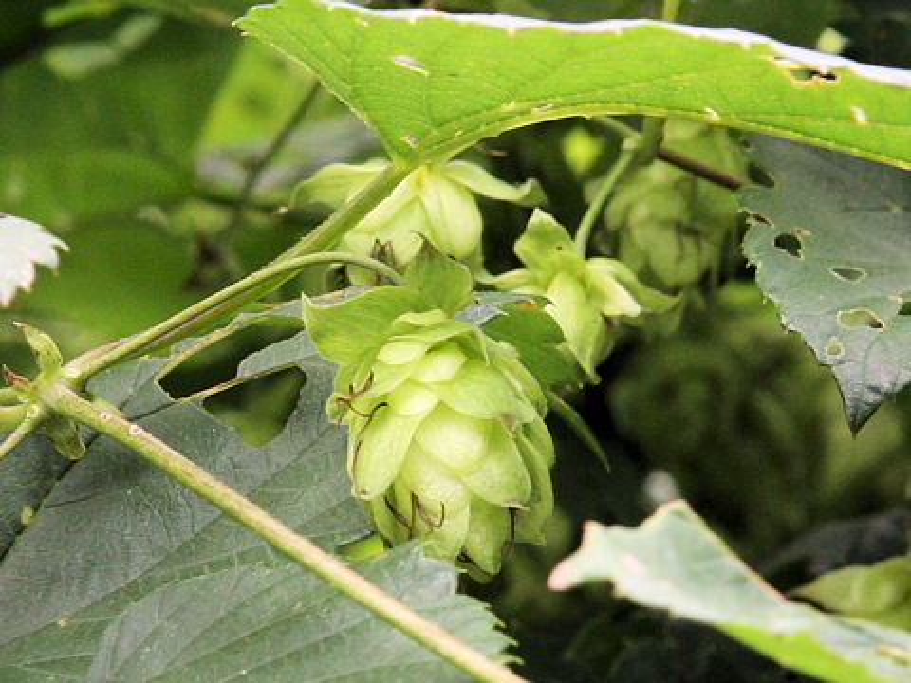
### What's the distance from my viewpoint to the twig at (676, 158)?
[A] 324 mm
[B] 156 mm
A

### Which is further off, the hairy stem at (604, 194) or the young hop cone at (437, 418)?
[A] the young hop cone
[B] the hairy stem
B

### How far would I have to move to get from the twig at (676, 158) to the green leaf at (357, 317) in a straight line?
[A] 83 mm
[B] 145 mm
A

